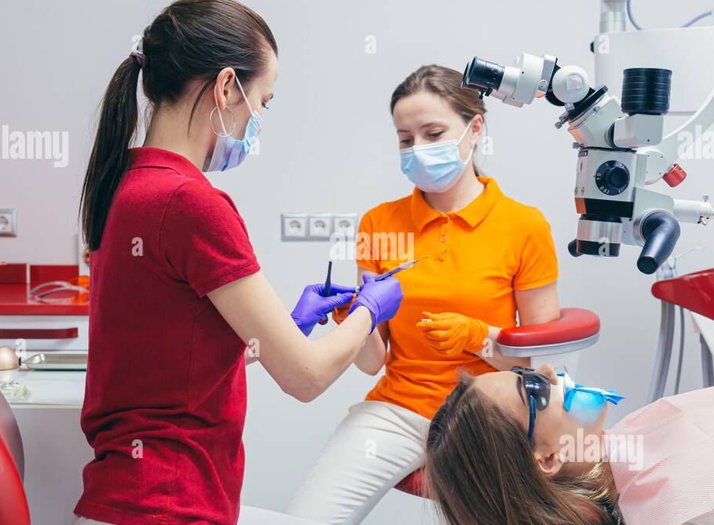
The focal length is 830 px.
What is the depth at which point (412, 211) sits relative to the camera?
1.99 metres

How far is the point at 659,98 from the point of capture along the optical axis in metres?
1.14

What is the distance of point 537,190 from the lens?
2.62m

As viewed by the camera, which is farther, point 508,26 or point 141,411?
point 508,26

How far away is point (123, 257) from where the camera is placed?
1.08 metres

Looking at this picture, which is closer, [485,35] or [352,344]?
[352,344]

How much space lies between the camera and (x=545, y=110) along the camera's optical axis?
2.61m

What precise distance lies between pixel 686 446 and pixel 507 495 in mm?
262

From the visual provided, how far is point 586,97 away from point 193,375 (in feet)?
2.23

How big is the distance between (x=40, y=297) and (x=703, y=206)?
1892 millimetres

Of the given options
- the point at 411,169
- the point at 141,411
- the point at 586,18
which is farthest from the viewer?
the point at 586,18

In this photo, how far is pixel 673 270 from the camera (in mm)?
2326

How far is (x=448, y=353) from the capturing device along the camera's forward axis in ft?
5.78

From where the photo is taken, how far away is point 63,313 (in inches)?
91.2

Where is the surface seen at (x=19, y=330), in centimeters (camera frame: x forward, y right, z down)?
(230, -93, 19)

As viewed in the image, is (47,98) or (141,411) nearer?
(141,411)

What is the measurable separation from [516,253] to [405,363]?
0.36m

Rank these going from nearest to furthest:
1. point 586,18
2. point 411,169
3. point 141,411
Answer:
point 141,411
point 411,169
point 586,18

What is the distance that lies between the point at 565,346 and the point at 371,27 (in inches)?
51.7

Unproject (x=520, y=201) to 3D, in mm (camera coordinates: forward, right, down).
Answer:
(2653, 522, -196)

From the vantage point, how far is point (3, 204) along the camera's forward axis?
8.86ft

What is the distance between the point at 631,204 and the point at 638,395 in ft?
5.43

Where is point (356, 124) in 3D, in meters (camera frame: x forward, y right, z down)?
(2.63, 0.00, -0.43)
